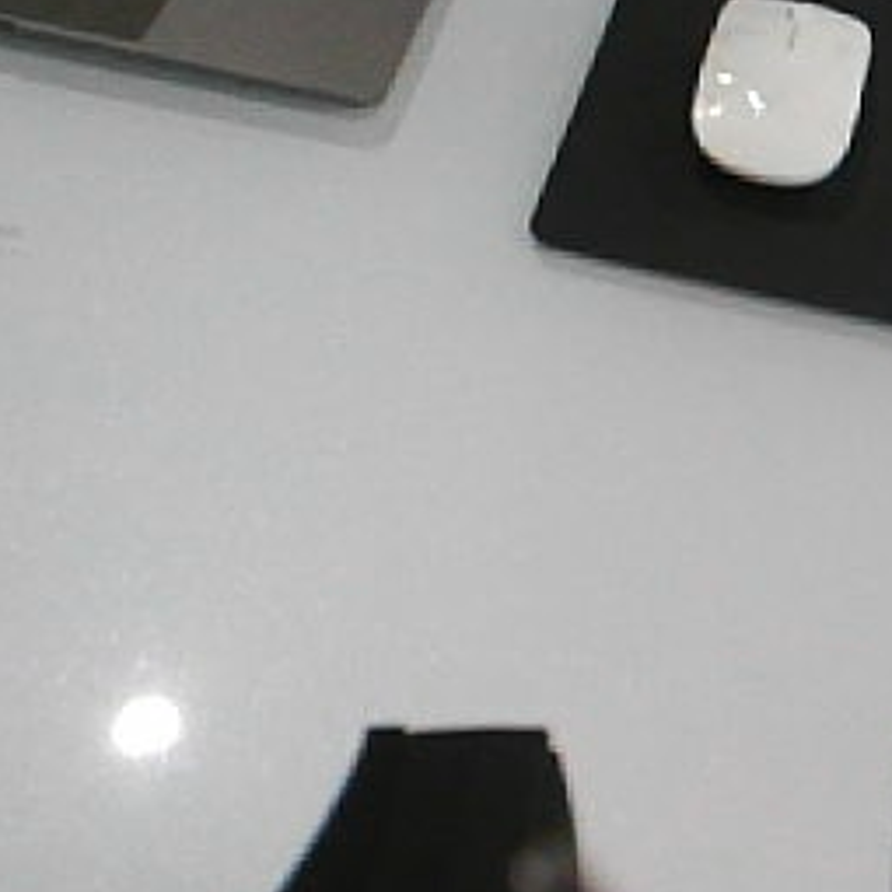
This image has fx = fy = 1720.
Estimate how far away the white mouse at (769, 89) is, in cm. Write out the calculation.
Actual span ≈ 5.8 cm
Edge pixels: (697, 74), (858, 108)
Span in pixels = sqrt((858 - 697)^2 + (108 - 74)^2) = 165 px
Distance from the camera = focal length * actual span / span in pixels = 1720 * 5.8 / 165 = 60.5 cm
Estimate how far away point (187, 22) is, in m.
0.60
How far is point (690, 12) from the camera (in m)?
0.67
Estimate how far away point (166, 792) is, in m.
0.41
